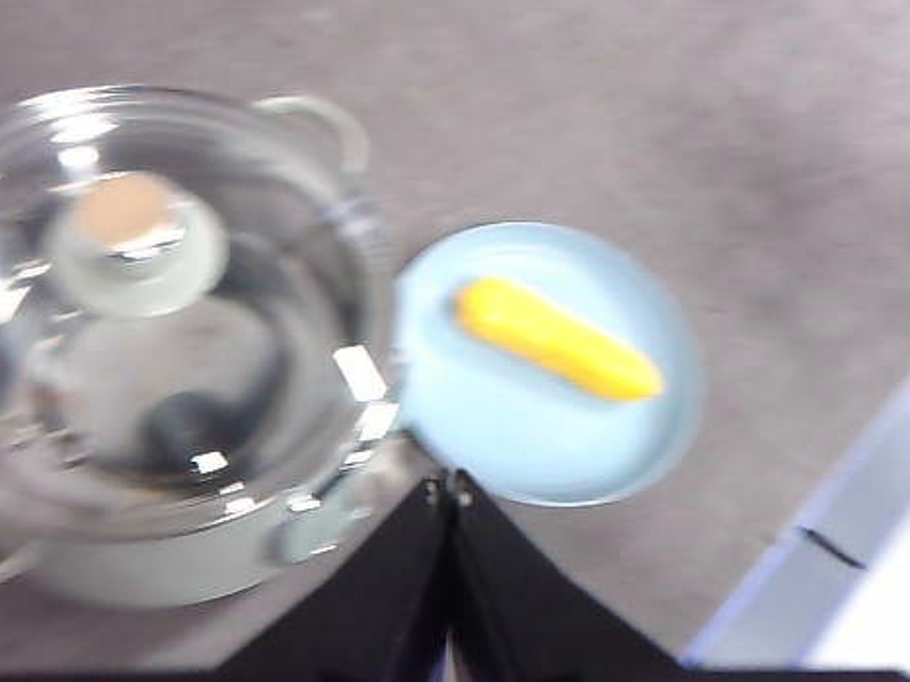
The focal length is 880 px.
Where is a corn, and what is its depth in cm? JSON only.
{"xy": [503, 314], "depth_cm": 55.1}
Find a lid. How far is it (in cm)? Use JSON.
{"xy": [166, 232], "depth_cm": 36.3}
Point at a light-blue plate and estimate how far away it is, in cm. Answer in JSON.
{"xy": [538, 441], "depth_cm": 54.5}
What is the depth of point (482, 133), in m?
0.663
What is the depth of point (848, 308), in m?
0.638
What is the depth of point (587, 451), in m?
0.547
